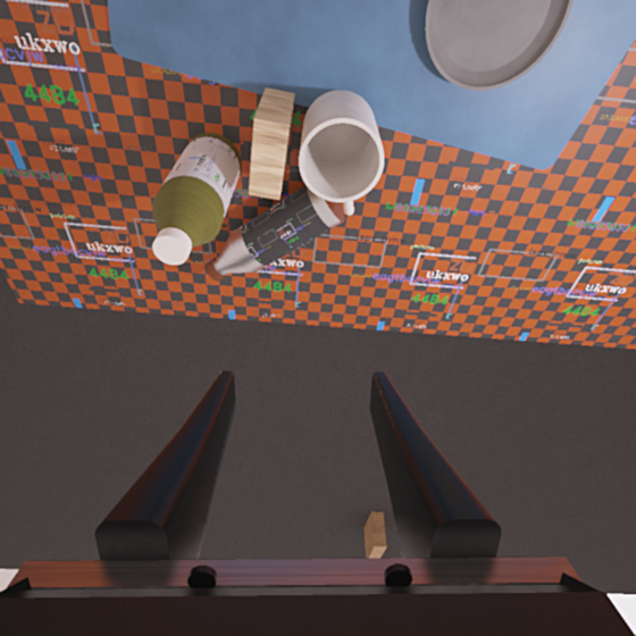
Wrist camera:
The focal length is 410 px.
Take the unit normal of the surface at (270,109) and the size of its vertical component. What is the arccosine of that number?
90°
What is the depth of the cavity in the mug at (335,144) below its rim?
9.0 centimeters
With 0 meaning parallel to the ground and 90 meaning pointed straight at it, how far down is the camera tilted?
47°
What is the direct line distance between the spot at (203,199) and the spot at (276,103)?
12.4 centimeters
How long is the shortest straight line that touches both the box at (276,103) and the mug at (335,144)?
1.4 centimeters
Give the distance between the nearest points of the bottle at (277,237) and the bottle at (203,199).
4.4 centimeters
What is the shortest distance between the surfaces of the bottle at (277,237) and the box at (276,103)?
3.0 centimeters
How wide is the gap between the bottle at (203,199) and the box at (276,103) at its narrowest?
2.4 centimeters
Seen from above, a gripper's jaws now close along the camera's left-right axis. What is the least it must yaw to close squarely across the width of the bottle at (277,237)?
55°
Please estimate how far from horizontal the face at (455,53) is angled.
1°
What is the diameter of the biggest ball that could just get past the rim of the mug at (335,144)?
7.5 centimeters
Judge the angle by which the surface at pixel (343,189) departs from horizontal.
90°
